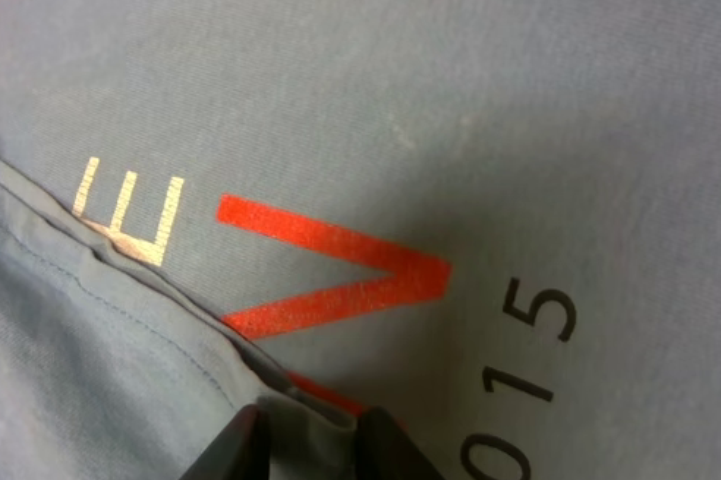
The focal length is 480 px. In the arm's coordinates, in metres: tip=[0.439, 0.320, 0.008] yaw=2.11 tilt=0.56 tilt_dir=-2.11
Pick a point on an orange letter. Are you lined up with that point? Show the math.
Orange letter: pixel (352, 300)
Where the gripper would land: (319, 421)
Offset right in the picture: about 0.006 m
Offset up in the picture: about 0.026 m
Picture right, in the arm's axes = (cos(yaw), sin(yaw)) = (cos(2.11), sin(2.11)) = (-0.513, 0.858)
Picture up, in the arm's axes = (-sin(yaw), cos(yaw)) = (-0.858, -0.513)
Move = offset right * picture right + offset up * picture up = 0.006 * (-0.513, 0.858) + 0.026 * (-0.858, -0.513) = (-0.025, -0.008) m
New position = tip + move = (0.439, 0.320) + (-0.025, -0.008) = (0.414, 0.312) m
Length of the move = sqrt((-0.025)^2 + (-0.008)^2) = 0.026 m
Lined up (within 0.02 m)? 0.026 >= 0.02, so no
